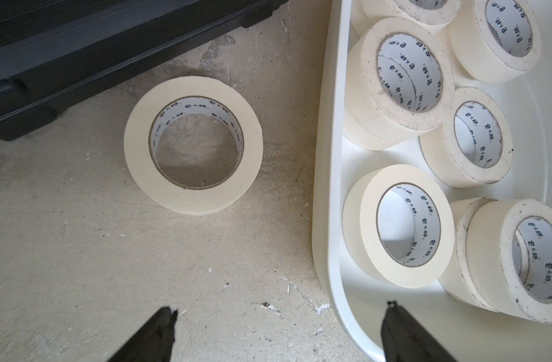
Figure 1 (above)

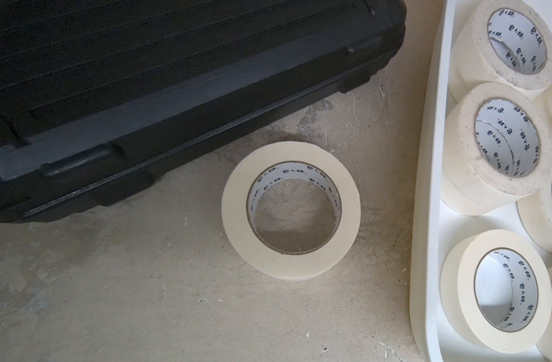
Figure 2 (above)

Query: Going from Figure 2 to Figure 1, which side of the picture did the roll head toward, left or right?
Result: left
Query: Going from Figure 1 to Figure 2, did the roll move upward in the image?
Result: no
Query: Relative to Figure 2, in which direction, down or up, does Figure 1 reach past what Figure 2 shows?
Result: down
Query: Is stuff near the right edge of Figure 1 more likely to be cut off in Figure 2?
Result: yes
